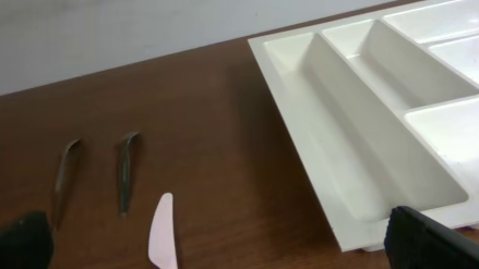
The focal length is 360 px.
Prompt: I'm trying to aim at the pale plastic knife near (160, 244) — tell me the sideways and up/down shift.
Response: Pointing the fingers straight at the pale plastic knife near (160, 244) calls for a shift of 50 millimeters to the left and 161 millimeters down.

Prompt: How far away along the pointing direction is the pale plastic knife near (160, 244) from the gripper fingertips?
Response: Counting only the direction the gripper points, the pale plastic knife near (160, 244) is ahead of the jaw tips by 139 millimeters.

